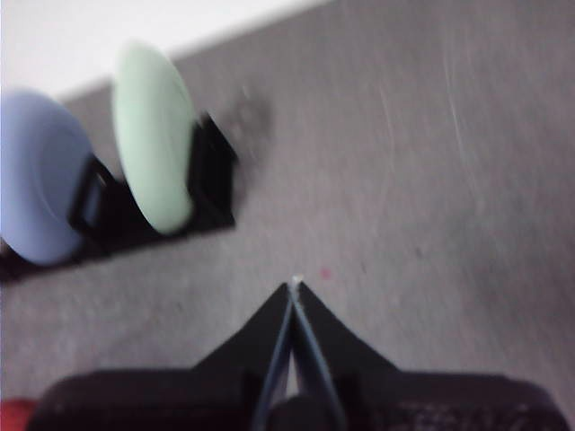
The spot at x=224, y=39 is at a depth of 70.3 cm.
